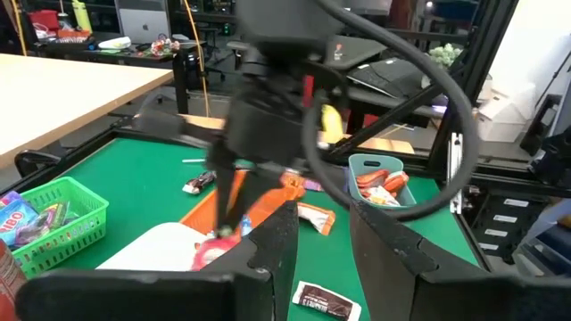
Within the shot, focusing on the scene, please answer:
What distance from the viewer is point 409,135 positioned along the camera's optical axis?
2.748 feet

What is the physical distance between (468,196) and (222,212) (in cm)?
59.5

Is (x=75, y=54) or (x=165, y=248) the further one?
(x=75, y=54)

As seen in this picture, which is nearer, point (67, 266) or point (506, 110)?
point (67, 266)

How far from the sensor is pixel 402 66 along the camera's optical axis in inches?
41.98

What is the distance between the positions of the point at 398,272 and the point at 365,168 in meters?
0.51

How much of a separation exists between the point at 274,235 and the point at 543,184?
2.441ft

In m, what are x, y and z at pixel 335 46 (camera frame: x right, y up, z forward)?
(0.180, 0.438, 1.082)

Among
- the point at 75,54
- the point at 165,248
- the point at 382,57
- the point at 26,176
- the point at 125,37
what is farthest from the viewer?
the point at 125,37

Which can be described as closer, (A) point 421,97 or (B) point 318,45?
(B) point 318,45

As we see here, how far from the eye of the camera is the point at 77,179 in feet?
1.71

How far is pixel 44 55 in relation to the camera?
171.8 centimetres

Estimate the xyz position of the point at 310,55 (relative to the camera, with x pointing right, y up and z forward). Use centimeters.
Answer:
(1.5, 7.2, 19.3)

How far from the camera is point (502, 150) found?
2.71m

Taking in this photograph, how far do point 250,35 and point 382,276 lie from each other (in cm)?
15.4

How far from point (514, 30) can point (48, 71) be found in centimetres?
348.0

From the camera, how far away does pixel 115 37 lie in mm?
2058

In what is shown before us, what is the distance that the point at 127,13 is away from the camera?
79.00 inches

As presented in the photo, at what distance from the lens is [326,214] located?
0.46m

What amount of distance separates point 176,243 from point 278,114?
21.3 cm

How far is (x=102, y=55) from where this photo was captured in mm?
1697

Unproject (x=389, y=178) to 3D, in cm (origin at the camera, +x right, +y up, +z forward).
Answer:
(18.1, -2.8, 51.6)

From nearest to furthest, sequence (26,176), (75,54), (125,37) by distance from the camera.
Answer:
(26,176)
(75,54)
(125,37)
